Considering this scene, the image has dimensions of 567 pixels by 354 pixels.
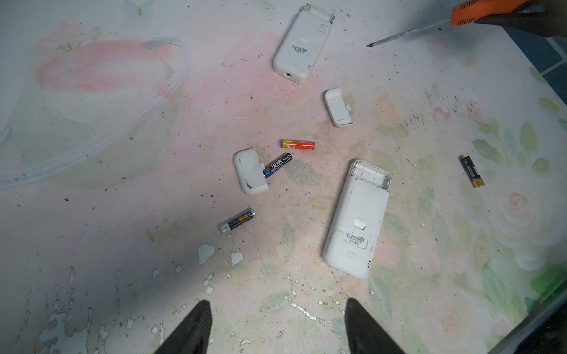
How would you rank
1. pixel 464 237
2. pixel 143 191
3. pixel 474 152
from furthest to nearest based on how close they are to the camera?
pixel 474 152 > pixel 464 237 > pixel 143 191

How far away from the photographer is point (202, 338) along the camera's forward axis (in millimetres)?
81

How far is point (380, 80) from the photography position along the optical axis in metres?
0.310

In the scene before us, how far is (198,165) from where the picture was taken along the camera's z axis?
0.816ft

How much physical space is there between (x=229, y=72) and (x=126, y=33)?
15.4 centimetres

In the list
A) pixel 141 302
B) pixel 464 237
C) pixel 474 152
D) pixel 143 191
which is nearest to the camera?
pixel 141 302

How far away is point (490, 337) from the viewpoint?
0.238 meters

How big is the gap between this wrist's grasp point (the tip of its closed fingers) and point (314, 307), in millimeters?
156

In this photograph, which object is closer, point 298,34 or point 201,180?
point 201,180

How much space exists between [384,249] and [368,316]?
198 millimetres

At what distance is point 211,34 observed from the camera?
297mm

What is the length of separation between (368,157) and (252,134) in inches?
6.48

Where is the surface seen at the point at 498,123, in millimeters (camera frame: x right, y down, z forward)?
(354, -104, 316)

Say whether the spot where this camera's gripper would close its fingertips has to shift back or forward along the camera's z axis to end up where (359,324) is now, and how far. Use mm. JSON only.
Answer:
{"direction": "back", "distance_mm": 18}

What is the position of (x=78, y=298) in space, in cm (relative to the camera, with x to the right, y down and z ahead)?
(-20.4, 10.0, 20.4)

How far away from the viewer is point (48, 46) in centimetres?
26.6

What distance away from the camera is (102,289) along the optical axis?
208 millimetres

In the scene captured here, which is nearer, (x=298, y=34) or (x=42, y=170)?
(x=42, y=170)

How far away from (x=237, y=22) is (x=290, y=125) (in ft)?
0.592

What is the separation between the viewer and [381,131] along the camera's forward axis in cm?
28.9

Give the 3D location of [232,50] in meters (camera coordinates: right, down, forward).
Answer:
(-0.065, -0.197, 0.294)

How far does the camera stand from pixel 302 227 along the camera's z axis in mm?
245

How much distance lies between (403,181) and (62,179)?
425 millimetres

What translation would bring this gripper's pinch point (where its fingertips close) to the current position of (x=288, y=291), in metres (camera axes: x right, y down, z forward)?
(0.015, 0.054, 0.132)

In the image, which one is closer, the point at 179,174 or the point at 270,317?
the point at 270,317

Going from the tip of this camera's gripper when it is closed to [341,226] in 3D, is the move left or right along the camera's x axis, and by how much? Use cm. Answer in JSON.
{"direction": "right", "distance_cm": 7.8}

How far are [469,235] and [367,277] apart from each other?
0.157m
